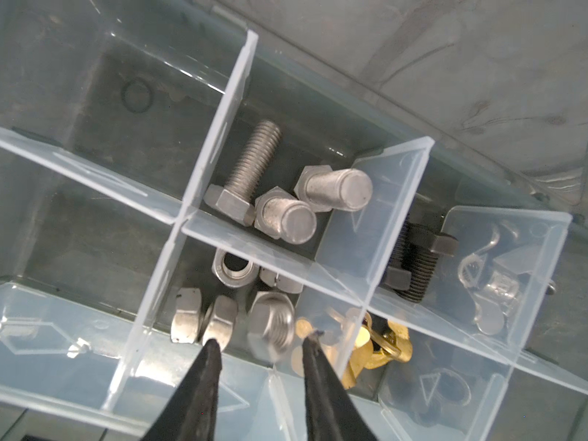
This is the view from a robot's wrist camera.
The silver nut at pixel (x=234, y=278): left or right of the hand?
Left.

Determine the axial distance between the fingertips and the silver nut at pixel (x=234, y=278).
3.9 cm.

